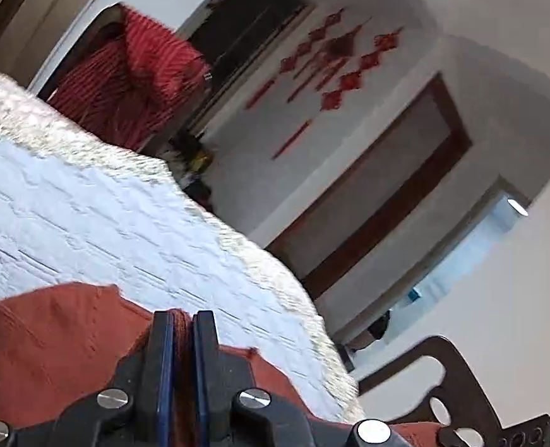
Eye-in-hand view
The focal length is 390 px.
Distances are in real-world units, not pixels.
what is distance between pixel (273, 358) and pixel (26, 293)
1.1ft

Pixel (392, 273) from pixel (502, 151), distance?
4.5ft

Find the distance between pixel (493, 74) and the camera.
7.3ft

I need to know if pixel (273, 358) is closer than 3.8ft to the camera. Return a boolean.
true

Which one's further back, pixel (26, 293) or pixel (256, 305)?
pixel (256, 305)

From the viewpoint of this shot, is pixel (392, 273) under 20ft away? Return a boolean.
true

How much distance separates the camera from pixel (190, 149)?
11.4ft

